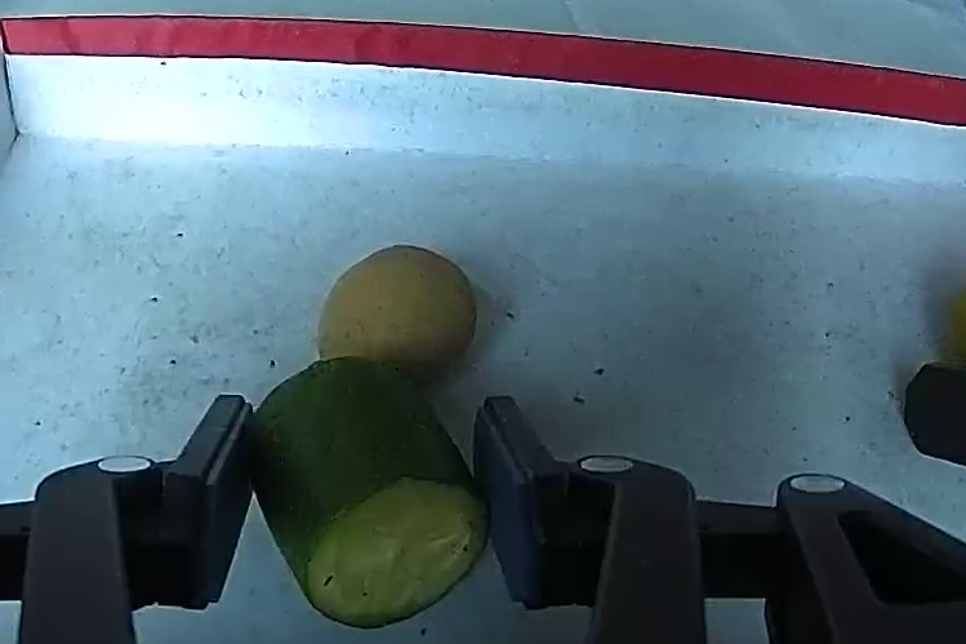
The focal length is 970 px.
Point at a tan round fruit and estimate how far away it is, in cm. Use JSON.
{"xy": [397, 305], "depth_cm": 17.8}
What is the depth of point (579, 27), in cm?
33.0
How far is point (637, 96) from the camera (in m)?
0.247
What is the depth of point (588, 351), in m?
0.200
